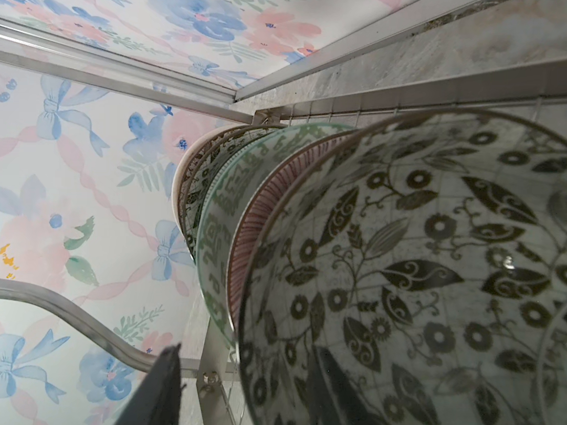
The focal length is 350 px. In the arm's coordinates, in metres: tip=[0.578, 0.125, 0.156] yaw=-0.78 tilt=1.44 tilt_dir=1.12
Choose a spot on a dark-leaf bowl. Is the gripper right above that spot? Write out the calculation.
Dark-leaf bowl: at (449, 286)
Spot straight below the gripper: (492, 394)
Gap right in the image ~ 0.006 m, ignoring height (the point only appears left of the landing spot because of the viewpoint)
Gap up in the image ~ 0.032 m
Image right, in the arm's axes = (cos(yaw), sin(yaw)) = (cos(-0.78), sin(-0.78)) = (0.711, -0.703)
Image up, in the arm's axes = (-sin(yaw), cos(yaw)) = (0.703, 0.711)
Move = gap right * image right + gap up * image up = 0.006 * (0.711, -0.703) + 0.032 * (0.703, 0.711) = (0.027, 0.019) m
Target = tip + move = (0.578, 0.125) + (0.027, 0.019) = (0.605, 0.144) m
Distance to move = sqrt(0.027**2 + 0.019**2) = 0.033 m
Lined up (within 0.02 m)? 0.033 >= 0.02, so no
